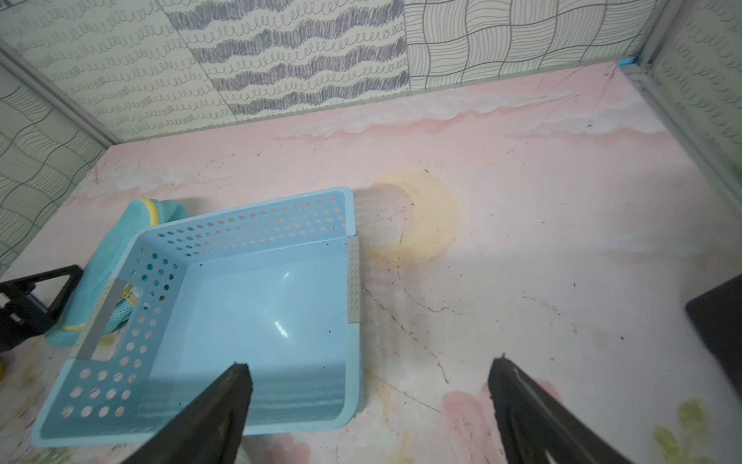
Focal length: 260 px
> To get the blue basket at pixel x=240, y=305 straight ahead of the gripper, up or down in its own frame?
down
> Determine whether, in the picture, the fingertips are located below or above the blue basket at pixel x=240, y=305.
below
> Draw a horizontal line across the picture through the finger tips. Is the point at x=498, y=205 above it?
yes
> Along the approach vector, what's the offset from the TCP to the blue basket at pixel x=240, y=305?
~198 mm
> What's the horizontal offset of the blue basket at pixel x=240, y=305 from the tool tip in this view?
169 mm to the left
